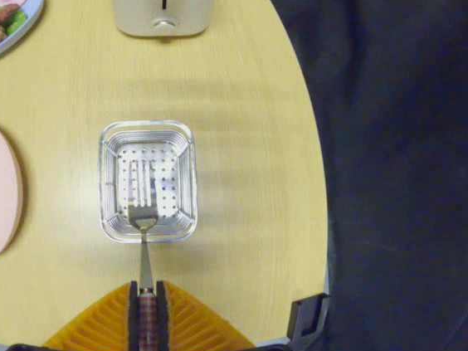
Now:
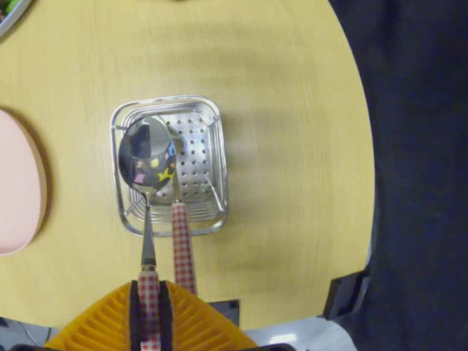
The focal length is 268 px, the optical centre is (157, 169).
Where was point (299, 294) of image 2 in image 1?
[262, 315]
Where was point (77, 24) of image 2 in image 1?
[72, 54]
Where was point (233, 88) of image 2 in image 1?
[203, 127]
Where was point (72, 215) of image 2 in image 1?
[43, 231]
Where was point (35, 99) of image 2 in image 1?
[22, 118]
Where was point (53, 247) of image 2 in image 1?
[21, 262]
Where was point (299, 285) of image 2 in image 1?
[261, 305]
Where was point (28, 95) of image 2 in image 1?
[16, 114]
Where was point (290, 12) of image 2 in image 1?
[260, 61]
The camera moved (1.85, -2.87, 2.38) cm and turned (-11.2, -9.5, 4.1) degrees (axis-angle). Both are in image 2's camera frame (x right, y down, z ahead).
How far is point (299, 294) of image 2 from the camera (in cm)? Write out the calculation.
In image 1: (262, 315)
Lens distortion: too large to triangulate
Estimated depth ≈ 27.5 cm
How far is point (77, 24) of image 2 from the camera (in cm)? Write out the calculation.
In image 1: (72, 54)
Lens distortion: too large to triangulate
Estimated depth ≈ 27.1 cm
